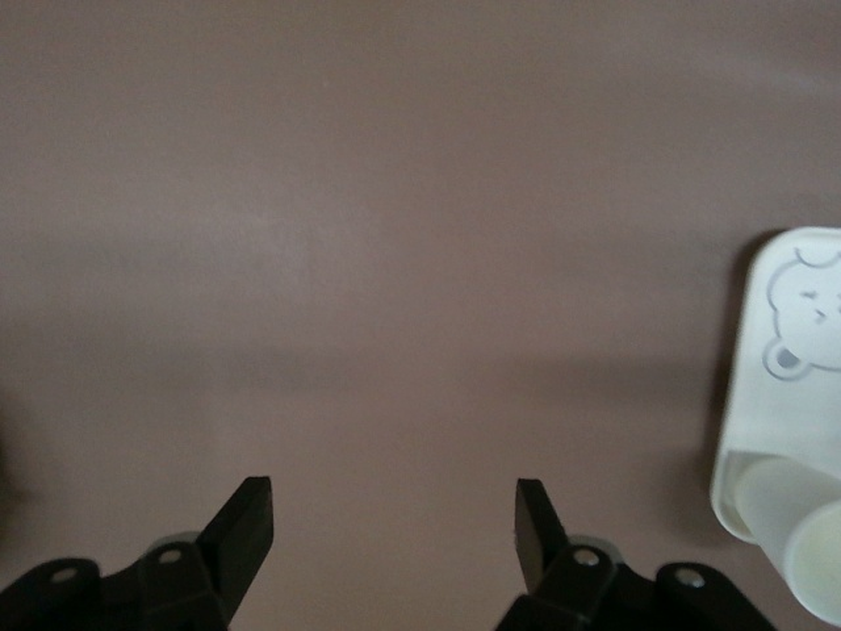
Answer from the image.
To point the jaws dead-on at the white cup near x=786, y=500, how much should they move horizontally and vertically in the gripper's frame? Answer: right by 0.227 m and down by 0.057 m
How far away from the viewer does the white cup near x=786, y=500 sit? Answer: around 0.303 m
